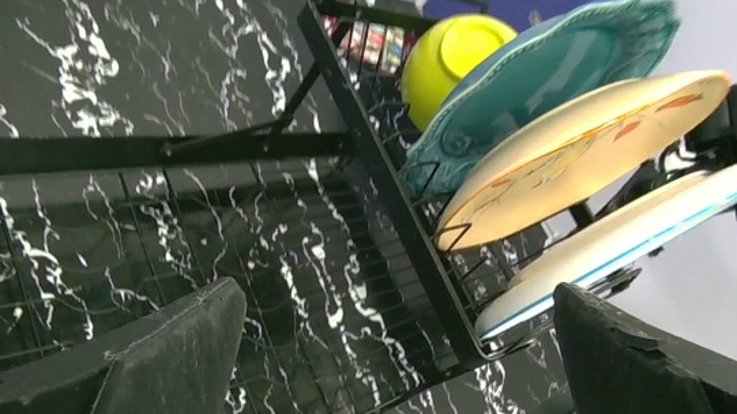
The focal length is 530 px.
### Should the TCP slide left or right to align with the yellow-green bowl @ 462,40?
Right

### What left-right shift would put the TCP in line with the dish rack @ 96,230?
26.2 cm to the left

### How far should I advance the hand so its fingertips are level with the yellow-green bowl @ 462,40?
27.7 cm

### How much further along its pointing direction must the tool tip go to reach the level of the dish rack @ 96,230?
19.8 cm

